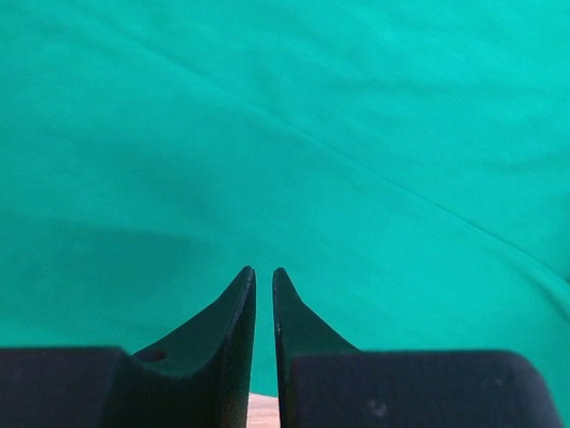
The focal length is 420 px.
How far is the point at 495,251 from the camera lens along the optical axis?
24.8cm

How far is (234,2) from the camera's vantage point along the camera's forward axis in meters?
0.175

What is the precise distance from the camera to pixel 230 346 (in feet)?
0.291

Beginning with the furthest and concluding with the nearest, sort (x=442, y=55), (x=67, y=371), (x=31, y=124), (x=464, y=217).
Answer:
(x=464, y=217), (x=442, y=55), (x=31, y=124), (x=67, y=371)

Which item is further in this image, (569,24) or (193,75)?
(569,24)

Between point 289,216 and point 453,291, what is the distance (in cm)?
11.3

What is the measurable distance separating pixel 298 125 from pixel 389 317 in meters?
0.114

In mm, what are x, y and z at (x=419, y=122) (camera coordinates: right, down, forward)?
(69, -47, 217)

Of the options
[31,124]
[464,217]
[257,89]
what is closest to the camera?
[31,124]

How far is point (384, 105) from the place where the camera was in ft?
0.682

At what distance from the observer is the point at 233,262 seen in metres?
0.191

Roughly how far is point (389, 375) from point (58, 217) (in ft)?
0.533

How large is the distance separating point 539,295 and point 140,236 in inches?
9.69

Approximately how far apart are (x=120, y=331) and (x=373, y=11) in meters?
0.184

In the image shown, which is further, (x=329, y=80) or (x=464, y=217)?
(x=464, y=217)

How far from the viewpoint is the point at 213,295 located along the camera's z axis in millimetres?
190

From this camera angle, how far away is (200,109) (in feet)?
0.579

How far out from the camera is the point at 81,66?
158mm

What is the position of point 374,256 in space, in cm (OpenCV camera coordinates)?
(4.6, 2.2, 21.8)

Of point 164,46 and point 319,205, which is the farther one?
point 319,205

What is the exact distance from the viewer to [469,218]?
0.238 metres

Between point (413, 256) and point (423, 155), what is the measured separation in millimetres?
54

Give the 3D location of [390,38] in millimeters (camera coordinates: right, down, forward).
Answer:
(51, -84, 204)
